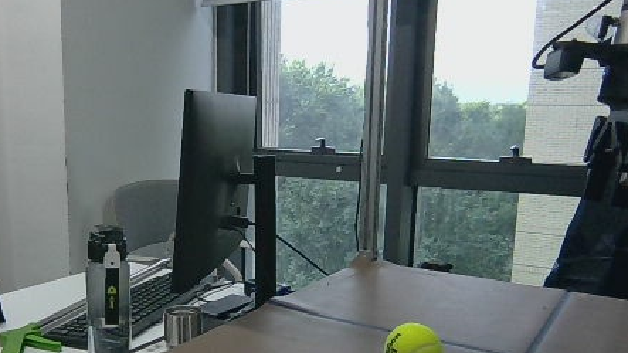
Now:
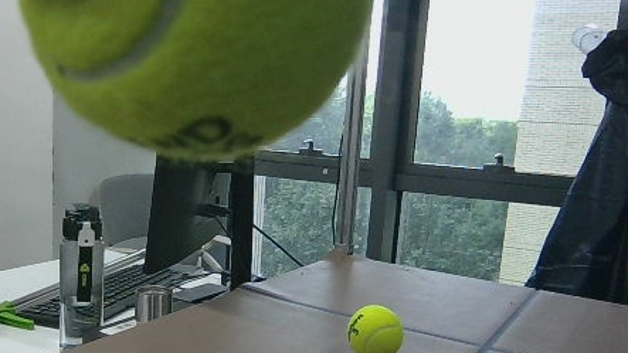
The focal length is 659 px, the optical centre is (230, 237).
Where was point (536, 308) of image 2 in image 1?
[570, 312]
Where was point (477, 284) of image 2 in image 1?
[506, 287]
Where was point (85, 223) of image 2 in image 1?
[110, 245]
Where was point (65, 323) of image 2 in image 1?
[95, 346]
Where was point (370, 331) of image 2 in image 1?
[409, 350]
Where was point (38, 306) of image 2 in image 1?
[64, 327]
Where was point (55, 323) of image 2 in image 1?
[83, 344]
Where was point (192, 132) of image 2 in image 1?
moved
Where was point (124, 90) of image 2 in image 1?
moved
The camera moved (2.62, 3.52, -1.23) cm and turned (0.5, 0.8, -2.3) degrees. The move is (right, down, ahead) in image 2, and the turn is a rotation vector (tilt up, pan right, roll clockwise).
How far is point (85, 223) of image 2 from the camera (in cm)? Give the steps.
In image 1: (110, 245)
Lens distortion: small
Without the rotation = (110, 245) rotated by (-0.5, -0.8, 2.3) degrees = (100, 246)
Disparity in y = 246 - 223 = 23 px
Pixels from centre = 246 - 237 = 9 px
Depth = (focal length * move down - pixels from centre * move ahead) / disparity = (659 * 3.52 - 9 * (-1.23)) / 23 = (2319.68 - (-11.07)) / 23 = 2330.75 / 23 = 101.3 cm
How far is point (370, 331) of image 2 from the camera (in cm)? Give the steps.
In image 1: (409, 350)
Lens distortion: small
Without the rotation = (409, 350) rotated by (-0.5, -0.8, 2.3) degrees = (395, 362)
Disparity in y = 362 - 331 = 31 px
Pixels from centre = 362 - 237 = 125 px
Depth = (focal length * move down - pixels from centre * move ahead) / disparity = (659 * 3.52 - 125 * (-1.23)) / 31 = (2319.68 - (-153.75)) / 31 = 2473.43 / 31 = 79.8 cm
